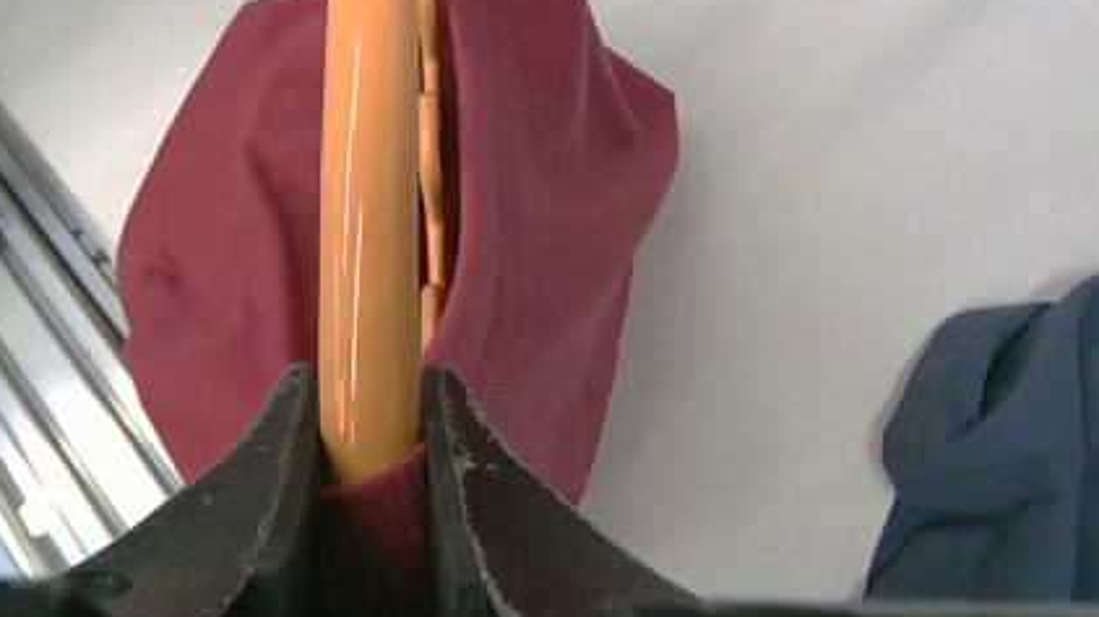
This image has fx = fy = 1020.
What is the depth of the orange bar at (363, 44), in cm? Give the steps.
True span ≈ 1.2 cm
Opposite edges: (327, 44), (421, 46)
Span in the image = sqrt((421 - 327)^2 + (46 - 44)^2) = 94 px
Distance from the camera = focal length * true span / span in the image = 1020 * 1.2 / 94 = 13.0 cm
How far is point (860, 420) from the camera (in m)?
0.399
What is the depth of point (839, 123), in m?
0.443
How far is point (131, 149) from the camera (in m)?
0.513
